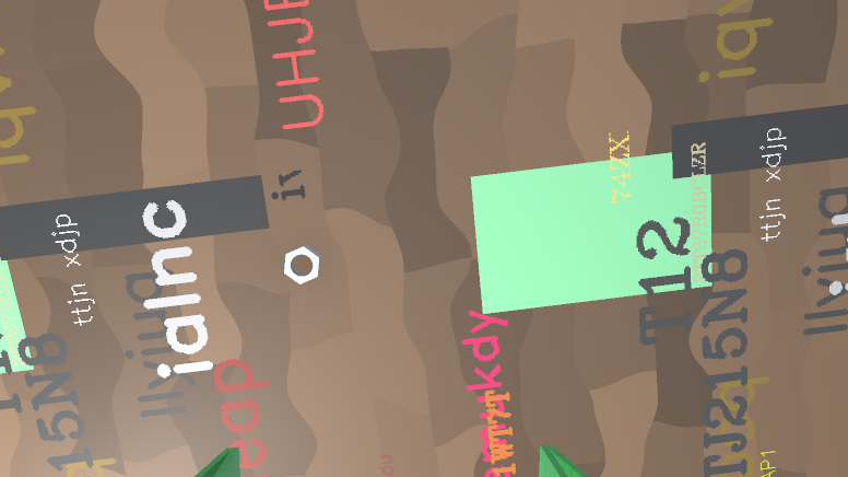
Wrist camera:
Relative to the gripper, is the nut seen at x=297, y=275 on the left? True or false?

True

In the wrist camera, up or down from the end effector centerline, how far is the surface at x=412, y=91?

Up 12.3 centimeters

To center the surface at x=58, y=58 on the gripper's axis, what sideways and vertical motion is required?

Left 15.1 centimeters; up 13.7 centimeters

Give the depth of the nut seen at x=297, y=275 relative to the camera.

22.8 centimeters

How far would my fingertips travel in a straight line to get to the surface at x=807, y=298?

24.6 centimeters

